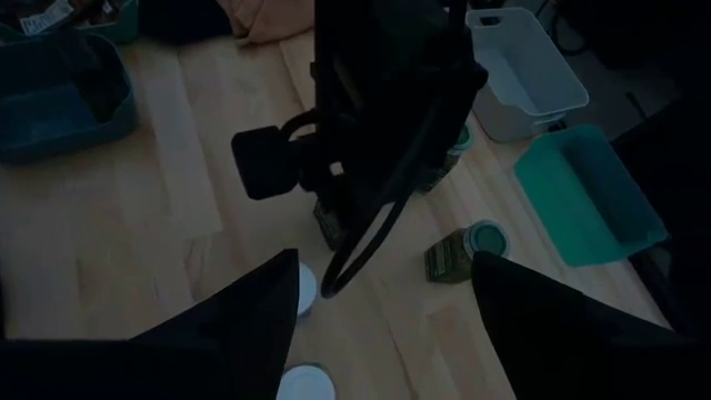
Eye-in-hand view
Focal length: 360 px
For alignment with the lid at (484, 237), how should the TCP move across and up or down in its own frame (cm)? right by 11, then down by 10
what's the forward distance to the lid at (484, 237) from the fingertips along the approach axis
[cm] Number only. 22
